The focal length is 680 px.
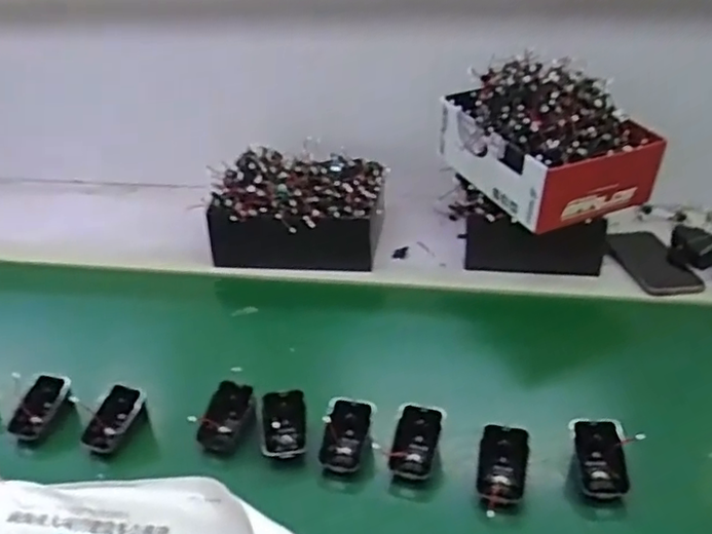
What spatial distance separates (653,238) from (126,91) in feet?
3.13

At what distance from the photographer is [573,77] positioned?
0.90 m

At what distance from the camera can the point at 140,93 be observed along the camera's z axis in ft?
4.16

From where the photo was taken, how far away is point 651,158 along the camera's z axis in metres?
0.89

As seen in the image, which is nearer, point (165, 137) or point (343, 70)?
point (343, 70)

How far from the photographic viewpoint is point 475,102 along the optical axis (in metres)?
0.94

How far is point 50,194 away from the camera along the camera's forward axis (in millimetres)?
1264

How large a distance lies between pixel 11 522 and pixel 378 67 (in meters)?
0.73

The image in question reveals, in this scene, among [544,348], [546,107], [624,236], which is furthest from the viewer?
[624,236]

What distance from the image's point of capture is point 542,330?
3.156 ft

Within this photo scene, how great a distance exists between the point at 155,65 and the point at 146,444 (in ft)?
2.52

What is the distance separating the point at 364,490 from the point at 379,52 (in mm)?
630

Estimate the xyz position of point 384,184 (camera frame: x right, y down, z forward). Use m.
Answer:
(0.044, -0.127, 1.043)

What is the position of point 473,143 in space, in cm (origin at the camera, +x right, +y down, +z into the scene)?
(15.4, -16.3, 89.4)

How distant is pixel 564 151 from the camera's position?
84.3 cm

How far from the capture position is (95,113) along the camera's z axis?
4.289 feet

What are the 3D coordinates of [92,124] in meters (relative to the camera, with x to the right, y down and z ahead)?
(-0.512, -0.277, 1.322)

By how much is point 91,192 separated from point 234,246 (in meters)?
0.45

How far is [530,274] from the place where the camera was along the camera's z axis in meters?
0.91

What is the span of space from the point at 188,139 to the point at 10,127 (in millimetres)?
378

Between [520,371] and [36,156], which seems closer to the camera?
[520,371]

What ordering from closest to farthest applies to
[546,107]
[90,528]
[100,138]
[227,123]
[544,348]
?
[90,528], [546,107], [544,348], [227,123], [100,138]

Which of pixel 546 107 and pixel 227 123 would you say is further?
pixel 227 123
